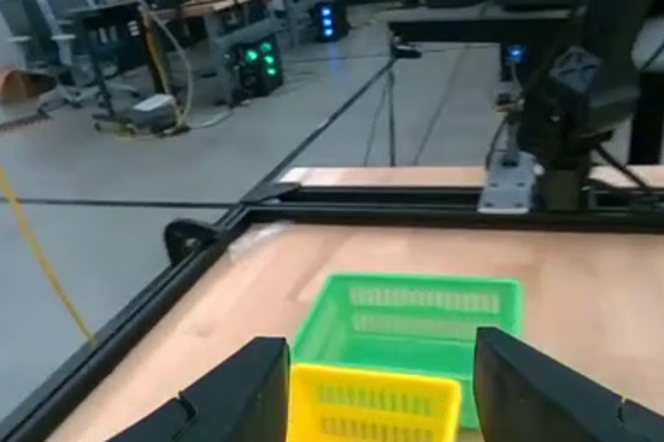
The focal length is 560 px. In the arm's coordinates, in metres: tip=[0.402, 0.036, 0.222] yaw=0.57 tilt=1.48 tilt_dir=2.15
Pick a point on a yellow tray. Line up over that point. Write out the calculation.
Yellow tray: pixel (366, 441)
Spot straight below the gripper: below the image
Gap right in the image ≈ -0.012 m
Gap up in the image ≈ 0.188 m
Image right, in the arm's axes = (cos(yaw), sin(yaw)) = (cos(0.57), sin(0.57)) = (0.842, 0.540)
Image up, in the arm's axes = (-sin(yaw), cos(yaw)) = (-0.540, 0.842)
Move = gap right × image right + gap up × image up = -0.012 × (0.842, 0.540) + 0.188 × (-0.540, 0.842) = (-0.112, 0.152) m
Target = tip + move = (0.402, 0.036) + (-0.112, 0.152) = (0.290, 0.188) m
Length of the move = √((-0.112)² + 0.152²) = 0.189 m
Lined up before moving (within 0.02 m)? 0.189 ≥ 0.02, so no
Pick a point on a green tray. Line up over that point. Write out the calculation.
Green tray: pixel (418, 322)
Spot straight below the gripper: below the image
Gap right in the image ≈ 0.037 m
Gap up in the image ≈ 0.292 m
Image right, in the arm's axes = (cos(yaw), sin(yaw)) = (cos(0.57), sin(0.57)) = (0.842, 0.540)
Image up, in the arm's axes = (-sin(yaw), cos(yaw)) = (-0.540, 0.842)
Move = gap right × image right + gap up × image up = 0.037 × (0.842, 0.540) + 0.292 × (-0.540, 0.842) = (-0.127, 0.266) m
Target = tip + move = (0.402, 0.036) + (-0.127, 0.266) = (0.275, 0.302) m
Length of the move = √((-0.127)² + 0.266²) = 0.295 m
Lined up before moving (within 0.02 m)? 0.295 ≥ 0.02, so no
